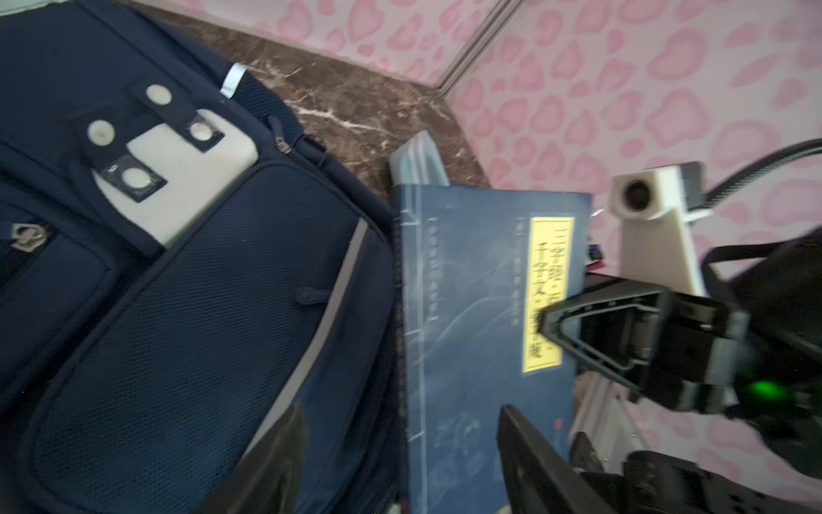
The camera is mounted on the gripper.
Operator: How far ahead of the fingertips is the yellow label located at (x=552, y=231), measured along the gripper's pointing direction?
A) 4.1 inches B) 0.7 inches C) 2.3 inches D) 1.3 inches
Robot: A
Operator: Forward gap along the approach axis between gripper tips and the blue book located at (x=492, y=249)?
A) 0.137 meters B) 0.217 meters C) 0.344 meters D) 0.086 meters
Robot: D
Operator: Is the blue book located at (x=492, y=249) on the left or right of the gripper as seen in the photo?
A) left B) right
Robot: B
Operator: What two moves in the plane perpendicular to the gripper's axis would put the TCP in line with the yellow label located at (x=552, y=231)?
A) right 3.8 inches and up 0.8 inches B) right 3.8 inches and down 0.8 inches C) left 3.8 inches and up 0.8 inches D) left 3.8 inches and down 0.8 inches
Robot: A
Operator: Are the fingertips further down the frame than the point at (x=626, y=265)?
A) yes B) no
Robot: A
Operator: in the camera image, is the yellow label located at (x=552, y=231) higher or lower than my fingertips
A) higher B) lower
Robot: A
